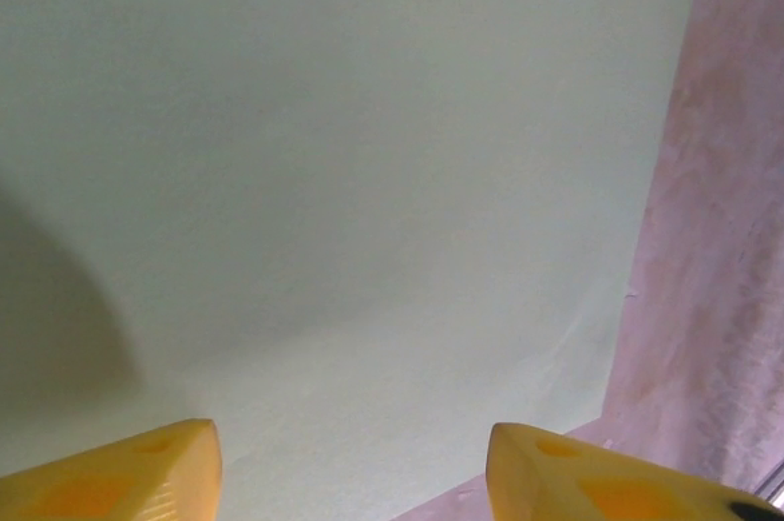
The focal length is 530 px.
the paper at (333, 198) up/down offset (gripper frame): 3.7 cm up
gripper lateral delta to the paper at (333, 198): 0.4 cm to the left
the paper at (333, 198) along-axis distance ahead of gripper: 2.7 cm
